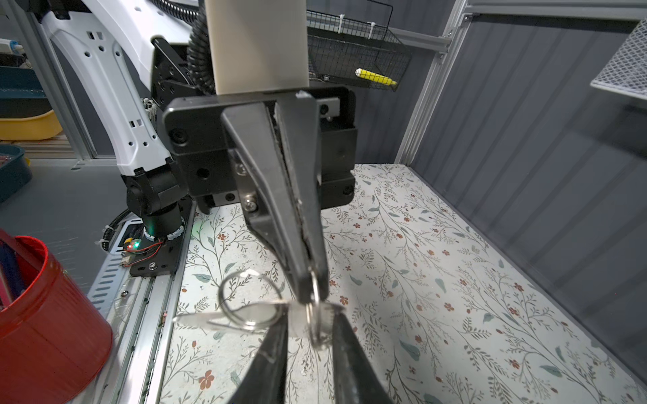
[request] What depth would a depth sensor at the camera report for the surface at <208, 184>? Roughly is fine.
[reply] By my estimate, the surface at <208, 184> is 5 inches from the camera.
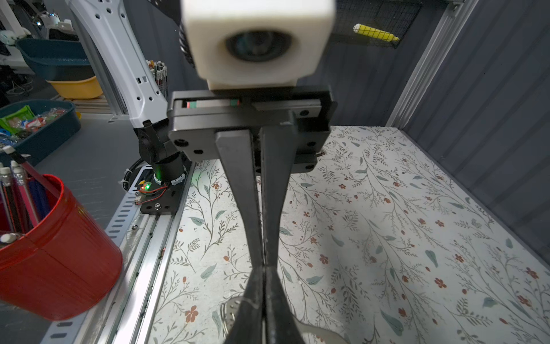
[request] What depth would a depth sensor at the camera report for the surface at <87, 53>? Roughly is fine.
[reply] By my estimate, the surface at <87, 53> is 21 inches from the camera.
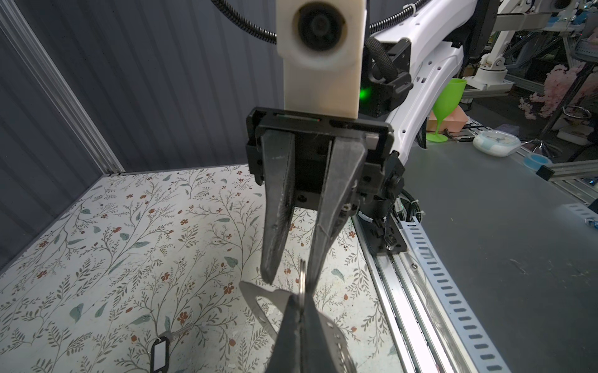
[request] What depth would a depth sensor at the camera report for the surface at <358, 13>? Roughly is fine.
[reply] By my estimate, the surface at <358, 13> is 3 inches from the camera.
